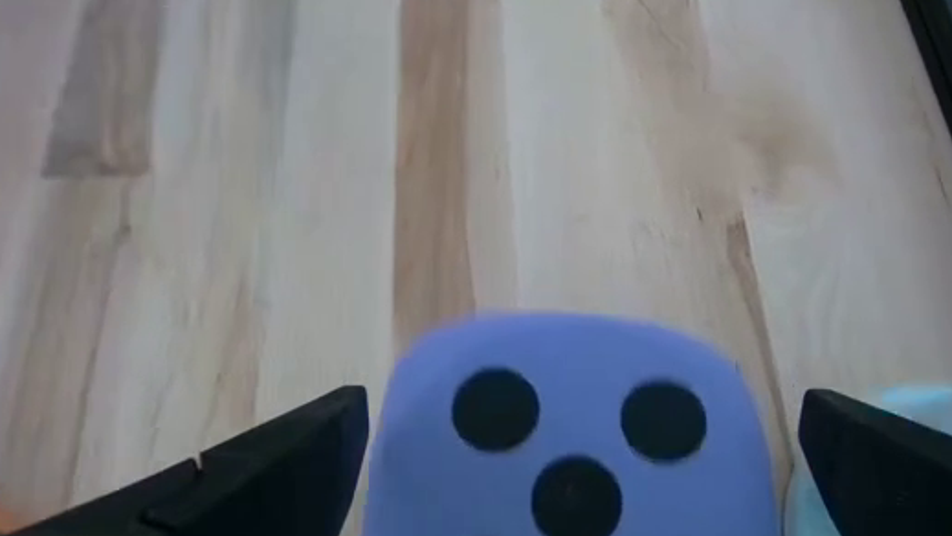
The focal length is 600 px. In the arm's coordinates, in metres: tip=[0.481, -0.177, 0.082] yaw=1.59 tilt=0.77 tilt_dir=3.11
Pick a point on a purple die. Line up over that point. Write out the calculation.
Purple die: at (573, 518)
Where the gripper would land: (583, 420)
Error right in the image ≈ -0.002 m
Error up in the image ≈ -0.019 m
Image right, in the arm's axes = (cos(yaw), sin(yaw)) = (cos(1.59), sin(1.59)) = (-0.019, 1.000)
Image up, in the arm's axes = (-sin(yaw), cos(yaw)) = (-1.000, -0.019)
Move = error right × image right + error up × image up = -0.002 × (-0.019, 1.000) + (-0.019) × (-1.000, -0.019) = (0.019, -0.002) m
New position = tip + move = (0.481, -0.177) + (0.019, -0.002) = (0.500, -0.179) m
Distance to move = √(0.019² + (-0.002)²) = 0.019 m
Lined up to begin with (within 0.02 m)? 0.019 < 0.02, so yes
